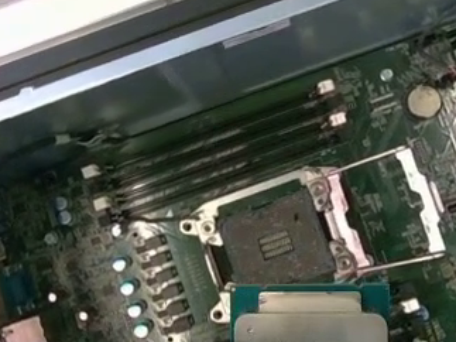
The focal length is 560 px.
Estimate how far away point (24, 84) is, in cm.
19.7
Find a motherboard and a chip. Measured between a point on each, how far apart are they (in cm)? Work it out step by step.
Motherboard: pixel (352, 173), depth ≈ 34.1 cm
Chip: pixel (276, 240), depth ≈ 33.6 cm
Difference across the image ≈ 6.1 cm
Depth difference = 34.1 - 33.6 = 0.5 cm
Total distance = sqrt(difference across the image^2 + depth difference^2) = sqrt(6.1^2 + 0.5^2) = 6.1 cm
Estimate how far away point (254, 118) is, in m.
0.343
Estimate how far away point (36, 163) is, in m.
0.325
